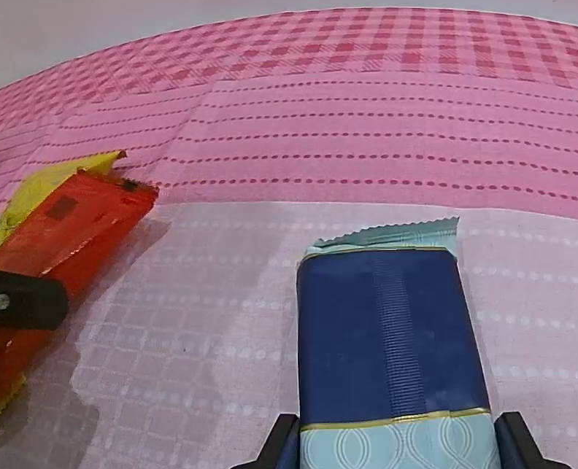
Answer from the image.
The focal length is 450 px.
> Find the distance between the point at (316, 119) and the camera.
24.4 centimetres
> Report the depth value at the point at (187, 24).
45.3 centimetres
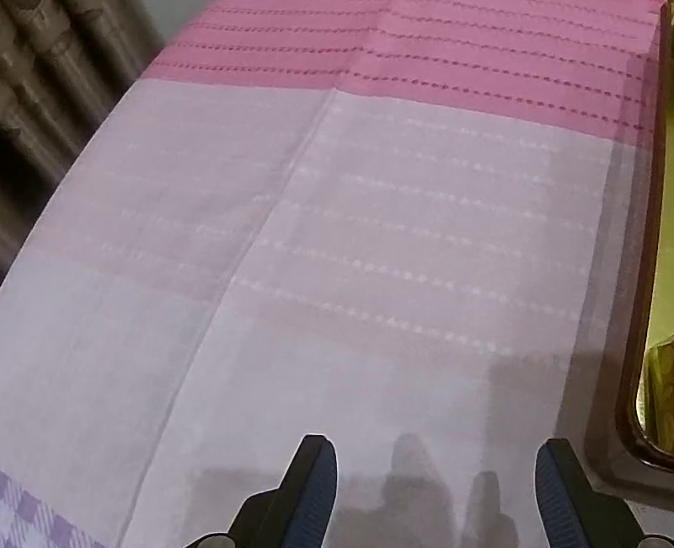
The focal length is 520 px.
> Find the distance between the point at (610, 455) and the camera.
14.5 centimetres
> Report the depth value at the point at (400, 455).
16.7 centimetres
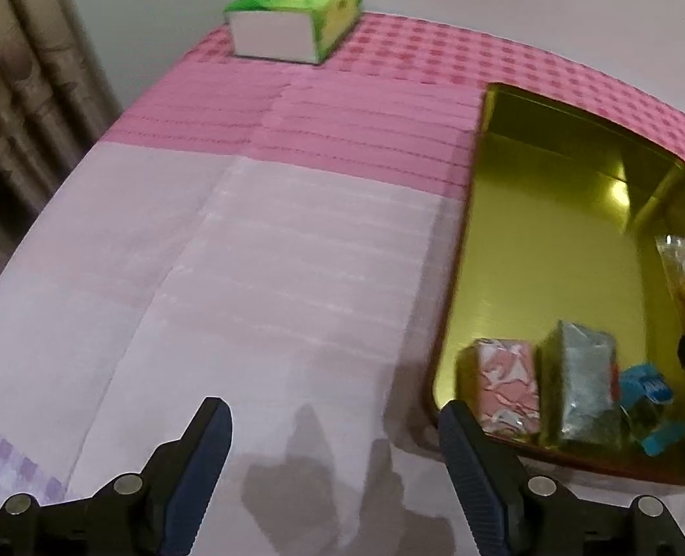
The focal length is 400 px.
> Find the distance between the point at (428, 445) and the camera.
17.0 centimetres
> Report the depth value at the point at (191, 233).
23.4 centimetres
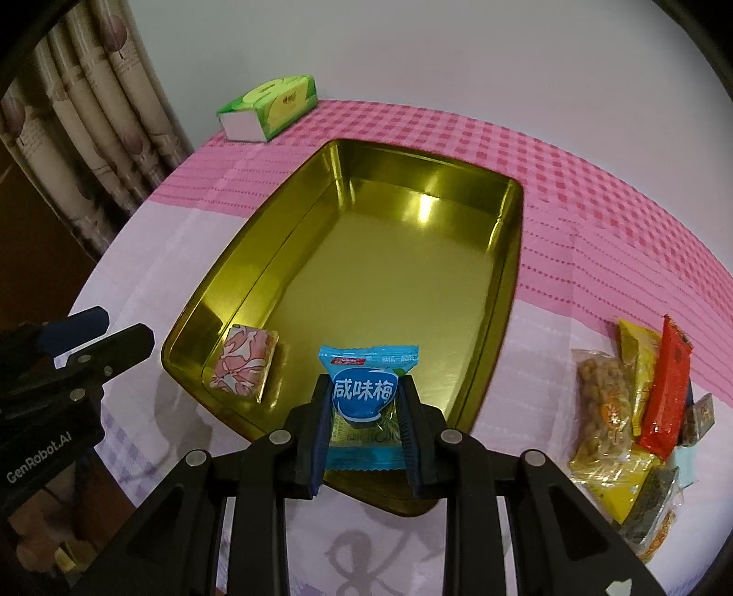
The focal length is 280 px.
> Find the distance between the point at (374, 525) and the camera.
13.1 centimetres
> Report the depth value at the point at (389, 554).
12.0 centimetres
